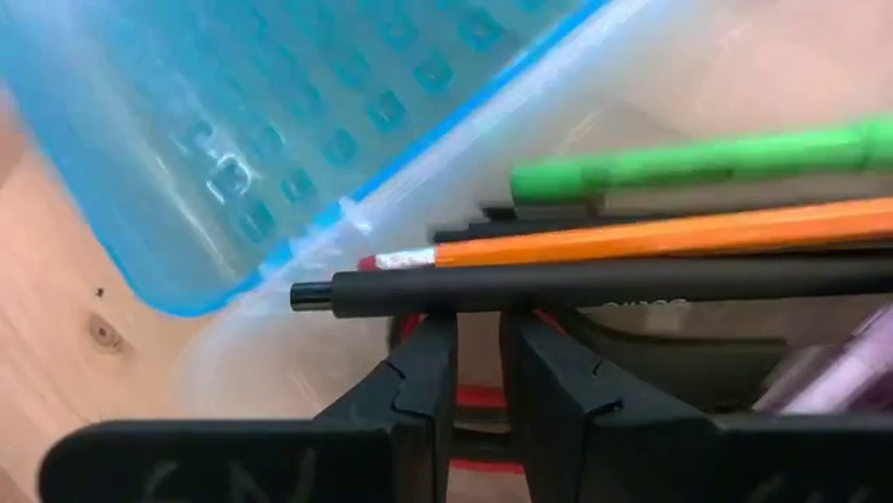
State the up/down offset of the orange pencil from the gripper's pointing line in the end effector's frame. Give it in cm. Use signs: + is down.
-3.1
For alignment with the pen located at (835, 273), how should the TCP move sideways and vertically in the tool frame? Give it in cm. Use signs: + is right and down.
[6.6, -2.1]
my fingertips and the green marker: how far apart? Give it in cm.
8.7
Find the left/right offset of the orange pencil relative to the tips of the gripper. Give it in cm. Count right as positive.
6.8
